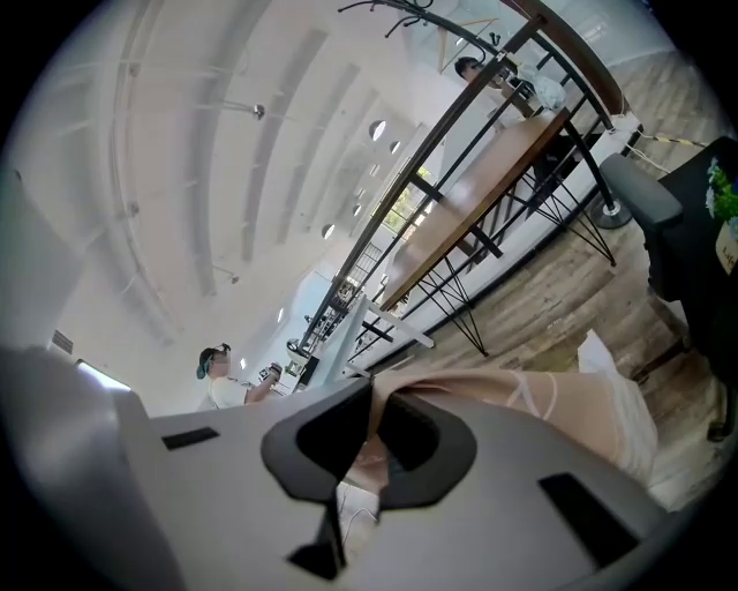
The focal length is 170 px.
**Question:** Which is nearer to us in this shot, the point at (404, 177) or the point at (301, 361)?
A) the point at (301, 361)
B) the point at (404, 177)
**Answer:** B)

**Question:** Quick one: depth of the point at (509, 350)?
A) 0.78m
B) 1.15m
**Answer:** A)

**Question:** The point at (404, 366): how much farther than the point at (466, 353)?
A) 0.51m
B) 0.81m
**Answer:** A)

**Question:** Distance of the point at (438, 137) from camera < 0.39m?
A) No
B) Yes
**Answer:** A)

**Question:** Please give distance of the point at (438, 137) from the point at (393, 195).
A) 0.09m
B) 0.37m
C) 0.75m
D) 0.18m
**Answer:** B)

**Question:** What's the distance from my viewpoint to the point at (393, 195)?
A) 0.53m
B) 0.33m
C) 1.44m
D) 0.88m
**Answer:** D)

